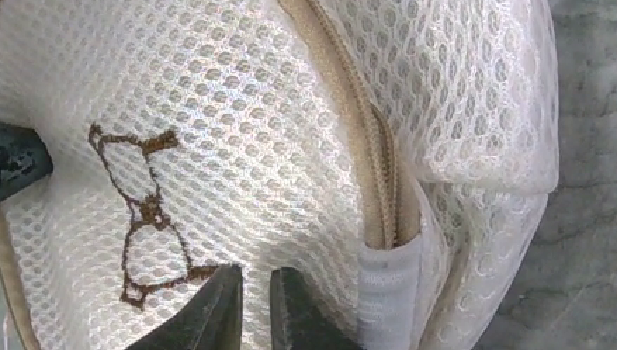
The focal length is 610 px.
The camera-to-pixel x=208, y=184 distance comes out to 147 millimetres.
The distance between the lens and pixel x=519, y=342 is 124 millimetres.
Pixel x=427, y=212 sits 118 millimetres from the camera.
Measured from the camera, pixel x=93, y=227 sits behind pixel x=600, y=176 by 63 millimetres.
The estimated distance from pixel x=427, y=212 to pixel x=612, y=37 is 45 millimetres.
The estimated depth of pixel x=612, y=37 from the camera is 112 millimetres.
